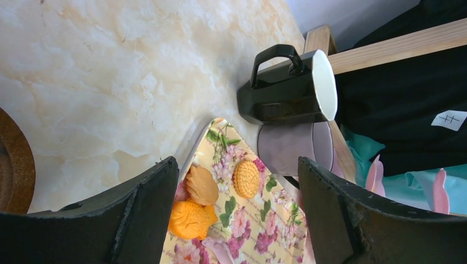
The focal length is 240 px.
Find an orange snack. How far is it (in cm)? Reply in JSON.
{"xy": [193, 217], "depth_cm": 21.6}
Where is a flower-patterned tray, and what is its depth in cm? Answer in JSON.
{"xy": [260, 226], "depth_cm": 32.7}
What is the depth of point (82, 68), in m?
0.174
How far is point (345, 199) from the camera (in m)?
0.084
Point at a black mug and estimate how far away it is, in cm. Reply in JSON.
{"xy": [287, 95], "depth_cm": 26.8}
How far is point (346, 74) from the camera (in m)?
0.564
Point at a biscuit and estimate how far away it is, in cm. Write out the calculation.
Pixel: (245, 172)
Edges: (246, 160), (246, 197)
Apparent size = 197 - 160 = 37 px
Real size ≈ 4.6 cm
Depth = focal length · real size / apparent size = 240 · 4.6 / 37 = 29.8 cm
